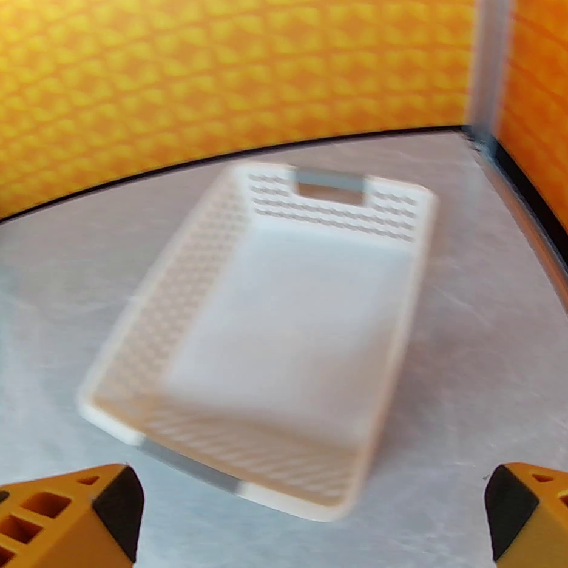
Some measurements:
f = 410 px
<question>Is 4.4 inches more than the distance from the fingertips to the tray at x=250, y=364? (Y/N)</question>
<answer>N.</answer>
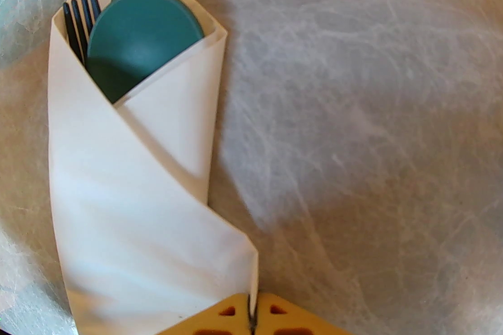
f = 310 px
<question>Is 0.7 inches more than the distance from the fingertips to the napkin at x=147, y=256? (Y/N)</question>
<answer>N.</answer>
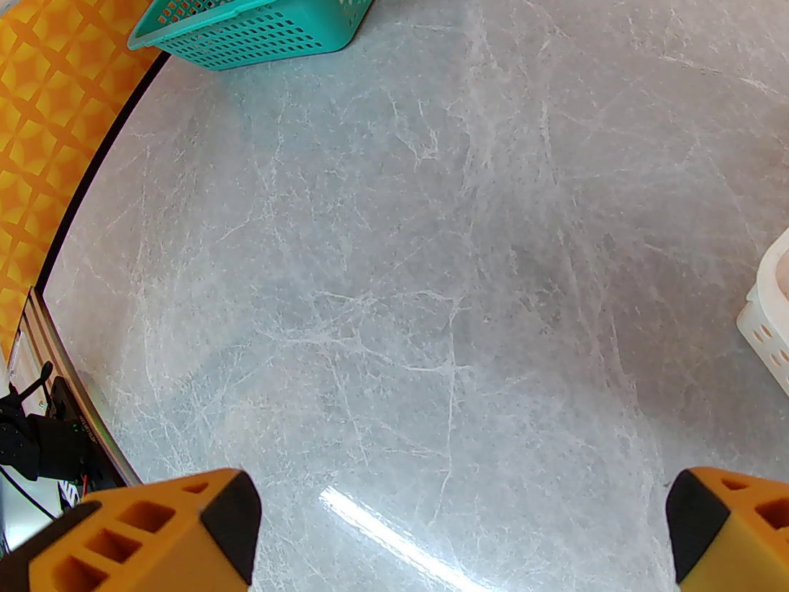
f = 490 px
<question>Is 7 inches more than the distance from the fingertips to the teal basket at x=263, y=29? (Y/N)</question>
<answer>N.</answer>
